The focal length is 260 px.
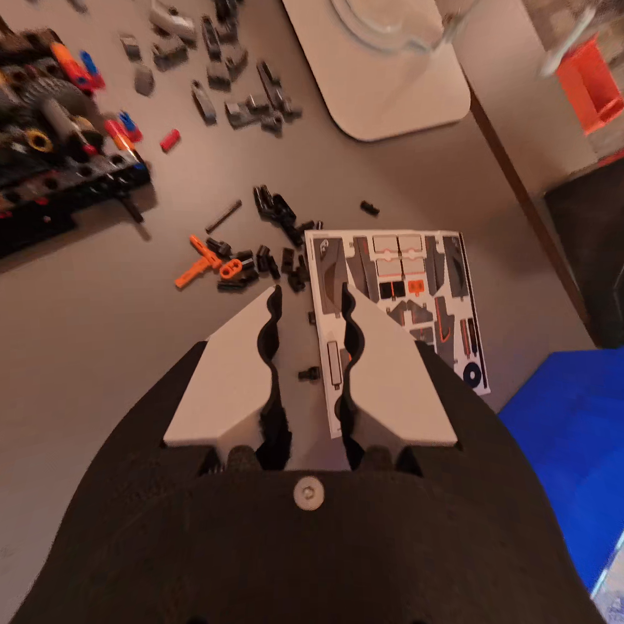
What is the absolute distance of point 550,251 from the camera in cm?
29.1

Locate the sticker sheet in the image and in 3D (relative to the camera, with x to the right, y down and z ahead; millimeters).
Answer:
[398, 304], at (71, -6, 213)

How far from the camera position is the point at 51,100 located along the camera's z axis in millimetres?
131

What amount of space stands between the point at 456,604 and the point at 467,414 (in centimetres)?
4.0

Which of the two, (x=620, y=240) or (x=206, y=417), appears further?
(x=620, y=240)

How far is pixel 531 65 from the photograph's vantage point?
0.31 meters

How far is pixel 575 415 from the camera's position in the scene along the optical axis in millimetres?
193

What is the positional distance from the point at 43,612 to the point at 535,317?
36.0 centimetres

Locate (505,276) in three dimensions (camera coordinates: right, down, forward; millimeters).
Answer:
(195, -35, 264)

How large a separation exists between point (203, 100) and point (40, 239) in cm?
12.9

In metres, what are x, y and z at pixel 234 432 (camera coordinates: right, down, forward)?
(-0.019, 0.030, 0.064)

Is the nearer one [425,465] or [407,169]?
[425,465]

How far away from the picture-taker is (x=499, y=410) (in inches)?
9.59

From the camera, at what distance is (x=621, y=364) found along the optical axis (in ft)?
0.69

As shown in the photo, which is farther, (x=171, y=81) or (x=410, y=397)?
(x=171, y=81)

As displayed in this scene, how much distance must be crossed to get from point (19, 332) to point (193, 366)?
0.13 meters

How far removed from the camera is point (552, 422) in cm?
19.9

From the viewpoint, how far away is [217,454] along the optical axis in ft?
0.21
